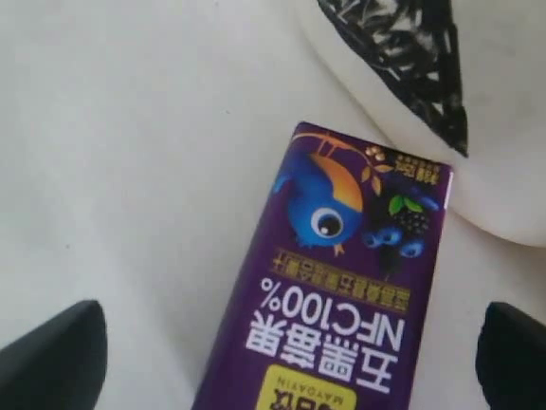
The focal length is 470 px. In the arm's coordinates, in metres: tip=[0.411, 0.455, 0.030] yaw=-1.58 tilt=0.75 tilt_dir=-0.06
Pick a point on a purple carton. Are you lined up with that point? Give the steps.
Purple carton: at (332, 294)
Going straight down, the gripper lands at: (299, 331)
Gap right in the picture ≈ 0.008 m
Gap up in the picture ≈ 0.008 m
Picture right, in the arm's axes = (cos(yaw), sin(yaw)) = (cos(-1.58), sin(-1.58)) = (-0.009, -1.000)
Picture up, in the arm's axes = (-sin(yaw), cos(yaw)) = (1.000, -0.009)
Move = gap right × picture right + gap up × picture up = 0.008 × (-0.009, -1.000) + 0.008 × (1.000, -0.009) = (0.008, -0.008) m
New position = tip + move = (0.411, 0.455) + (0.008, -0.008) = (0.419, 0.447) m
Distance to move = √(0.008² + (-0.008)²) = 0.011 m
Lined up (within 0.02 m)? 0.011 < 0.02, so yes
